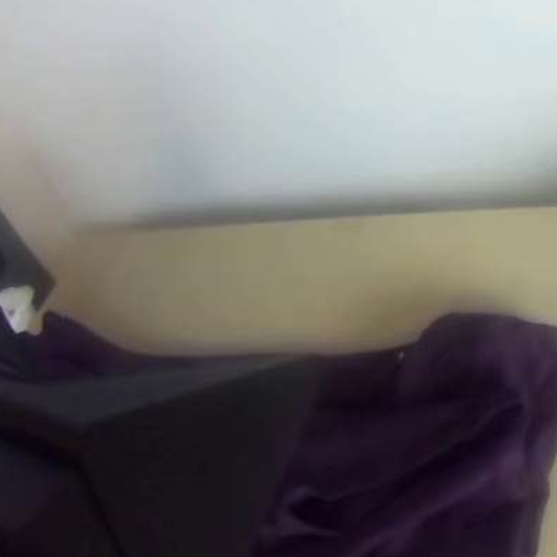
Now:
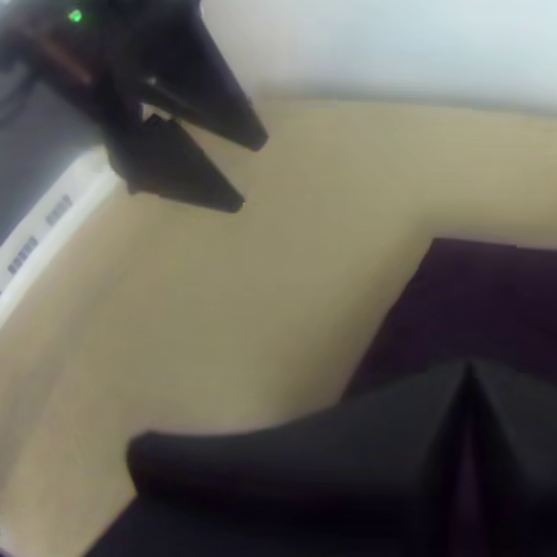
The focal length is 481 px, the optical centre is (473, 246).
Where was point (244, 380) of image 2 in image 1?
hidden
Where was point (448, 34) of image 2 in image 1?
[273, 151]
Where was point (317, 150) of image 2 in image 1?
[181, 277]
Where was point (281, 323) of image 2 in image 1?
hidden
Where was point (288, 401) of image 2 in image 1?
hidden
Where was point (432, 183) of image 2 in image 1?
[268, 294]
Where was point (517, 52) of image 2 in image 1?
[331, 157]
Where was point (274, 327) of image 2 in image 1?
hidden
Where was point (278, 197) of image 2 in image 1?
[157, 325]
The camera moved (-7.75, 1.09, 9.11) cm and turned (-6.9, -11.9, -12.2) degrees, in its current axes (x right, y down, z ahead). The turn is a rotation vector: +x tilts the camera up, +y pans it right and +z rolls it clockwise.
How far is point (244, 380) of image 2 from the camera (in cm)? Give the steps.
Match in image 1: hidden, so can't triangulate
Estimated depth ≈ 30.6 cm
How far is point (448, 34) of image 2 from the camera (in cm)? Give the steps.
Match in image 1: (273, 151)
Lens distortion: too large to triangulate
Estimated depth ≈ 55.6 cm
